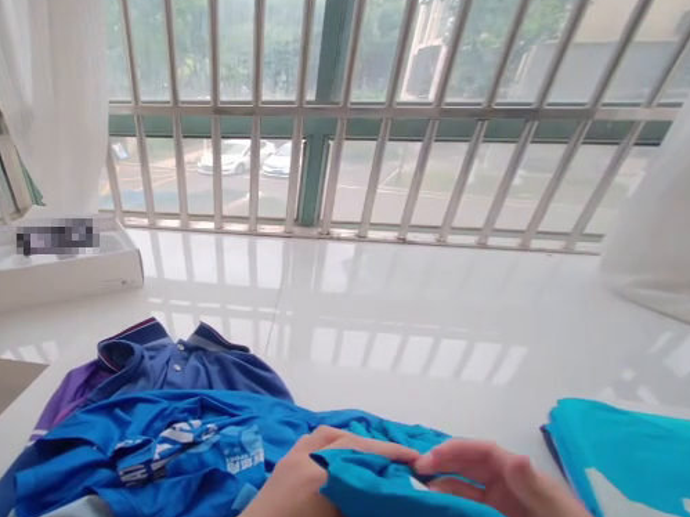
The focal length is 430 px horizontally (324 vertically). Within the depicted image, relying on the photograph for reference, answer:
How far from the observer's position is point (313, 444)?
0.34 metres

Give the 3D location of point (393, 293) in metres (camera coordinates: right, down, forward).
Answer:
(0.130, 0.139, 1.369)

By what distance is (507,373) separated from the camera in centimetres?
147.9

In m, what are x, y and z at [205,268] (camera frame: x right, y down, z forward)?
(-0.436, 0.041, 1.289)

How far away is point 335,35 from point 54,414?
3.552 ft

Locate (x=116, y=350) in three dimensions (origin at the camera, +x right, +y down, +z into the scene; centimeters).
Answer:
(-28.7, 15.5, 48.7)

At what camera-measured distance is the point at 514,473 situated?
293 mm

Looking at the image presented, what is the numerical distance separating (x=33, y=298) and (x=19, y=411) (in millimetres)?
422

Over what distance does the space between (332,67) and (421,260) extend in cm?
68.3

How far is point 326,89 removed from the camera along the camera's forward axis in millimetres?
1034

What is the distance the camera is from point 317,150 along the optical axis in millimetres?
1115

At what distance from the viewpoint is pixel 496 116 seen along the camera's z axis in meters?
1.05

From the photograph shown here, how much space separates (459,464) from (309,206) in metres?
0.96

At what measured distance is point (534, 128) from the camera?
3.532ft

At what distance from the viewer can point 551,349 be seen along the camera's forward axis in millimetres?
1412

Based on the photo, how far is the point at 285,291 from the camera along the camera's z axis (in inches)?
54.02

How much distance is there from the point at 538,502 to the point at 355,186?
0.97 m
